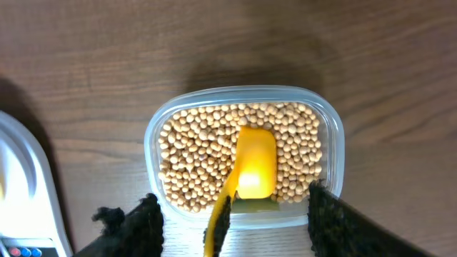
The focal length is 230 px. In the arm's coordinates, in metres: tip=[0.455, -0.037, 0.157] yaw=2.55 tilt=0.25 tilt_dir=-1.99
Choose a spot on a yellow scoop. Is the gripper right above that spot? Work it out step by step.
Yellow scoop: pixel (251, 179)
Going straight down, the gripper lands at: (232, 143)
Offset right in the image: about 0.016 m
Offset up in the image: about -0.022 m
Image right, in the arm's axes = (cos(yaw), sin(yaw)) = (cos(2.55), sin(2.55)) = (-0.830, 0.558)
Image up, in the arm's axes = (-sin(yaw), cos(yaw)) = (-0.558, -0.830)
Move = offset right * image right + offset up * image up = 0.016 * (-0.830, 0.558) + (-0.022) * (-0.558, -0.830) = (-0.001, 0.027) m
New position = tip + move = (0.455, -0.037) + (-0.001, 0.027) = (0.454, -0.010) m
Length of the move = sqrt((-0.001)^2 + 0.027^2) = 0.027 m
Lined up (within 0.02 m)? 0.027 >= 0.02, so no
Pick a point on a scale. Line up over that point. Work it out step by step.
Scale: pixel (32, 230)
Going straight down, the gripper lands at: (232, 143)
Offset right in the image: about -0.243 m
Offset up in the image: about -0.123 m
Image right, in the arm's axes = (cos(yaw), sin(yaw)) = (cos(2.55), sin(2.55)) = (-0.830, 0.558)
Image up, in the arm's axes = (-sin(yaw), cos(yaw)) = (-0.558, -0.830)
Move = offset right * image right + offset up * image up = -0.243 * (-0.830, 0.558) + (-0.123) * (-0.558, -0.830) = (0.270, -0.034) m
New position = tip + move = (0.455, -0.037) + (0.270, -0.034) = (0.725, -0.071) m
Length of the move = sqrt(0.270^2 + (-0.034)^2) = 0.272 m
Lined up before moving (within 0.02 m)? 0.272 >= 0.02, so no
